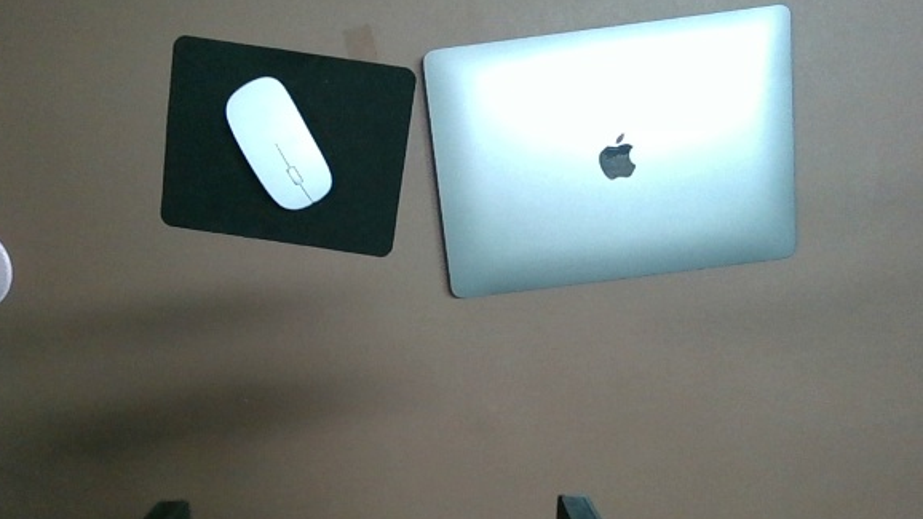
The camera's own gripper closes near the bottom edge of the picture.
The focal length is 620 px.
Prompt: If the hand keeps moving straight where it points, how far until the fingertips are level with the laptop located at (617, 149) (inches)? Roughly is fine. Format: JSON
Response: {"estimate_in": 15}

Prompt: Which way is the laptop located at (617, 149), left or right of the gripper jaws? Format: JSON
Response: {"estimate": "right"}

